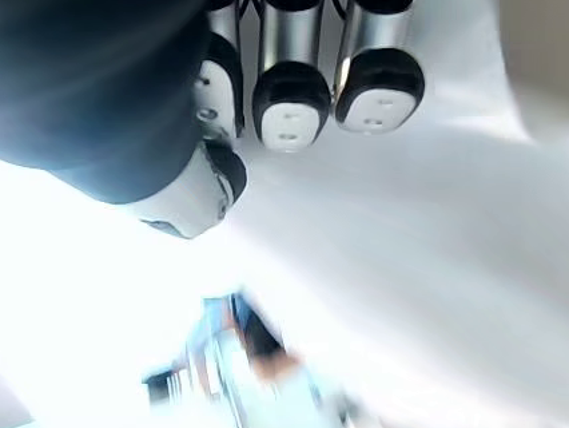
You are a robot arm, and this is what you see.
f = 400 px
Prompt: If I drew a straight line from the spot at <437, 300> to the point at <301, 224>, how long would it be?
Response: 3.0 inches.

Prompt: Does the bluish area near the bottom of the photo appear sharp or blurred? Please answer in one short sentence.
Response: The bluish area appears blurred.

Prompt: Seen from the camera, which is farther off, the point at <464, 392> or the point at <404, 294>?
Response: The point at <464, 392>.

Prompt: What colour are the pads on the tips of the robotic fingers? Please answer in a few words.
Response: White or pale grey

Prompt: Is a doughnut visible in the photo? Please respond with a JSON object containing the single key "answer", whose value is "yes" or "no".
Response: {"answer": "no"}

